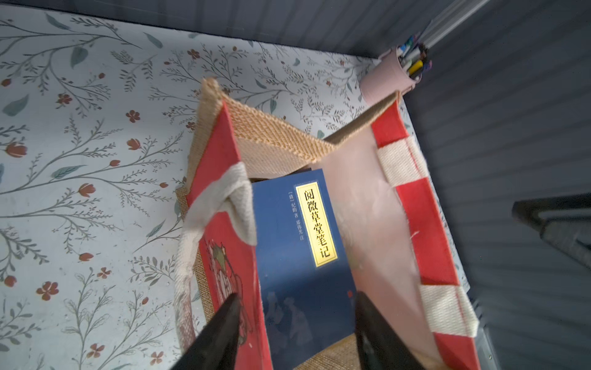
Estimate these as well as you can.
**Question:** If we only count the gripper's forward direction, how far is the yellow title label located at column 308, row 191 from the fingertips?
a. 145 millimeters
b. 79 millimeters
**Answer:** a.

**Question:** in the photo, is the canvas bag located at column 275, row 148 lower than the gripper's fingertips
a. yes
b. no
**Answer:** b.

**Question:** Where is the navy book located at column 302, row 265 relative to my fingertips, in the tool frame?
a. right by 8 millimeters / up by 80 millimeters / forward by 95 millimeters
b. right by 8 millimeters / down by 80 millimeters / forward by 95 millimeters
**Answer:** b.

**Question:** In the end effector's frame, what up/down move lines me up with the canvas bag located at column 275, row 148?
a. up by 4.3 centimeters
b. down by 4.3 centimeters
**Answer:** a.

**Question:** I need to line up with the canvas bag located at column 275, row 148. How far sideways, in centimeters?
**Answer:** left by 1.4 centimeters

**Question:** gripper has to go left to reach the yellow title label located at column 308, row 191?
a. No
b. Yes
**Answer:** a.

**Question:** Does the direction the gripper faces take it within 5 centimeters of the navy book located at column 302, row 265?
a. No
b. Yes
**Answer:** a.

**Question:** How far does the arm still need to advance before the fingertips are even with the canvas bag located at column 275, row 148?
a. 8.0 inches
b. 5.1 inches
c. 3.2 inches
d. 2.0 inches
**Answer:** c.

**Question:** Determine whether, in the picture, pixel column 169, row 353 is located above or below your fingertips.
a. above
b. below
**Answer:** b.

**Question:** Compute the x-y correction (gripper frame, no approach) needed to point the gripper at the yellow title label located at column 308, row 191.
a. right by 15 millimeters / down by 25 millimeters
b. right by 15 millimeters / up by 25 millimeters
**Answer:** a.

